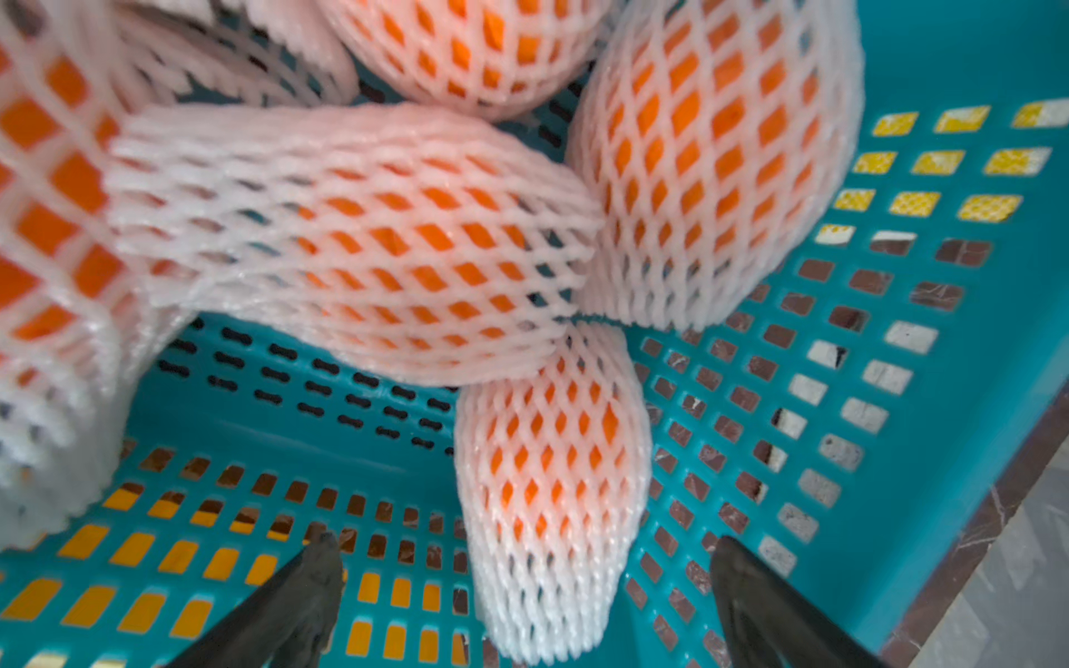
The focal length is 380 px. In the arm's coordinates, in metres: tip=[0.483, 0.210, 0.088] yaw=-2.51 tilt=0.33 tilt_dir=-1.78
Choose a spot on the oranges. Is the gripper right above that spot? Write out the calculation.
Oranges: at (546, 462)
Where the gripper would land: (513, 514)
Offset right in the picture ≈ 0.010 m
Offset up in the picture ≈ 0.012 m
Picture right, in the arm's axes = (cos(yaw), sin(yaw)) = (cos(-2.51), sin(-2.51)) = (-0.807, -0.590)
Picture up, in the arm's axes = (-sin(yaw), cos(yaw)) = (0.590, -0.807)
Move = offset right × picture right + offset up × picture up = 0.010 × (-0.807, -0.590) + 0.012 × (0.590, -0.807) = (-0.001, -0.016) m
Target = tip + move = (0.483, 0.210) + (-0.001, -0.016) = (0.482, 0.194) m
Distance to move = √((-0.001)² + (-0.016)²) = 0.016 m
Lined up (within 0.02 m)? 0.016 < 0.02, so yes
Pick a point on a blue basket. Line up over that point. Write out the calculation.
Blue basket: at (954, 405)
Where the gripper would land: (513, 514)
Offset right in the picture ≈ 0.101 m
Offset up in the picture ≈ 0.036 m
Picture right, in the arm's axes = (cos(yaw), sin(yaw)) = (cos(-2.51), sin(-2.51)) = (-0.807, -0.590)
Picture up, in the arm's axes = (-sin(yaw), cos(yaw)) = (0.590, -0.807)
Move = offset right × picture right + offset up × picture up = 0.101 × (-0.807, -0.590) + 0.036 × (0.590, -0.807) = (-0.060, -0.089) m
Target = tip + move = (0.483, 0.210) + (-0.060, -0.089) = (0.423, 0.121) m
Distance to move = √((-0.060)² + (-0.089)²) = 0.107 m
Lined up before the move (within 0.02 m)? 0.107 ≥ 0.02, so no
